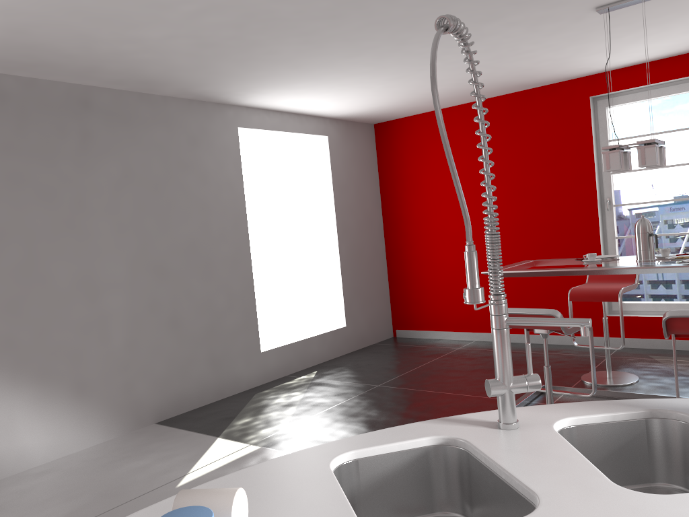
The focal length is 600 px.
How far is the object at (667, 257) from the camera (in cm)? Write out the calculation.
Edges: (655, 257), (676, 256)
Physical size: about 13.8 cm
Size in pixels = sqrt((676 - 655)^2 + (257 - 256)^2) = 21 px
Depth = focal length * physical size / size in pixels = 600 * 13.8 / 21 = 394.3 cm
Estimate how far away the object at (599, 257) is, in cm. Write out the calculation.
Edges: (584, 257), (619, 256)
Physical size: about 24.5 cm
Size in pixels = sqrt((619 - 584)^2 + (257 - 256)^2) = 35 px
Depth = focal length * physical size / size in pixels = 600 * 24.5 / 35 = 420.0 cm
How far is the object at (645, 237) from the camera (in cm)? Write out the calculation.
Edges: (643, 216), (645, 264)
Physical size: about 29.6 cm
Size in pixels = sqrt((645 - 643)^2 + (264 - 216)^2) = 48 px
Depth = focal length * physical size / size in pixels = 600 * 29.6 / 48 = 370.0 cm
